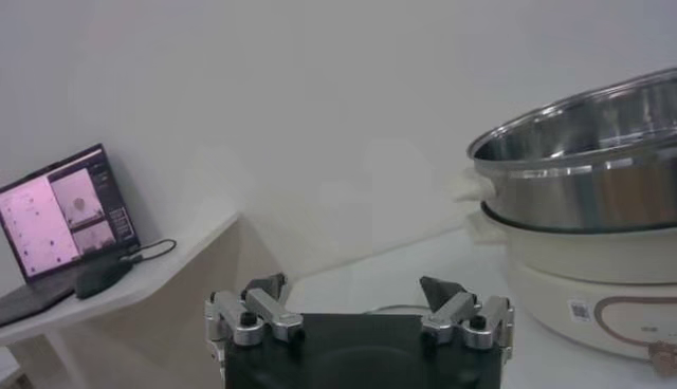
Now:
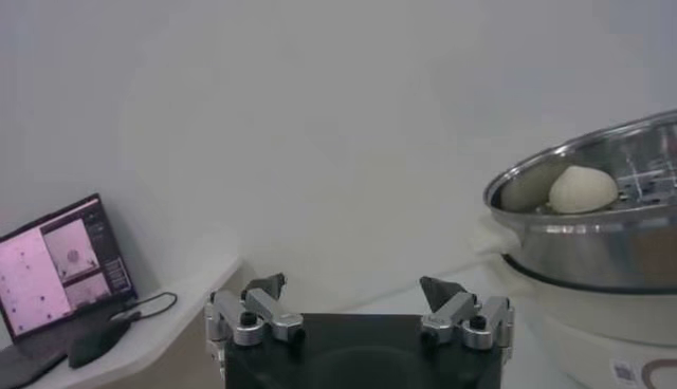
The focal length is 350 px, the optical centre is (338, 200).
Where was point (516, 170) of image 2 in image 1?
[504, 129]
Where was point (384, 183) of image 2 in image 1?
[379, 142]
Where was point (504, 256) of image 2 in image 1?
[481, 204]
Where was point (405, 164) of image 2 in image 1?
[401, 124]
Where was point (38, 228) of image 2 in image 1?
[45, 176]
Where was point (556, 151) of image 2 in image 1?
[544, 111]
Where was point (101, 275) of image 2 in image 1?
[105, 223]
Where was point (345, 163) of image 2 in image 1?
[342, 121]
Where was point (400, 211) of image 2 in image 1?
[393, 171]
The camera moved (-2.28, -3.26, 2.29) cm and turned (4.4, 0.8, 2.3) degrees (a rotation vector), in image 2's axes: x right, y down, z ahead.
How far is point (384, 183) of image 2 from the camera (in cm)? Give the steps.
Match in image 1: (379, 142)
Lens distortion: small
Without the rotation = (379, 142) rotated by (-4.4, -0.8, -2.3) degrees = (372, 168)
Parallax in y = 168 - 183 = -15 px
Pixels from centre = 168 - 200 = -32 px
Depth = (focal length · move down - pixels from centre · move ahead) / parallax = (350 · (-3.26) - (-32) · 2.29) / (-15) = (-1141 - (-73.28)) / (-15) = -1067.72 / (-15) = 71.2 cm
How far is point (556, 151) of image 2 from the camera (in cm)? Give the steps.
Match in image 1: (544, 111)
Lens distortion: small
Without the rotation = (544, 111) rotated by (-4.4, -0.8, -2.3) degrees = (531, 132)
Parallax in x = 531 - 556 = -25 px
Pixels from centre = 531 - 338 = 193 px
Depth = (focal length · move right - pixels from centre · move ahead) / parallax = (350 · (-2.28) - 193 · 2.29) / (-25) = (-798 - 441.97) / (-25) = -1239.97 / (-25) = 49.6 cm
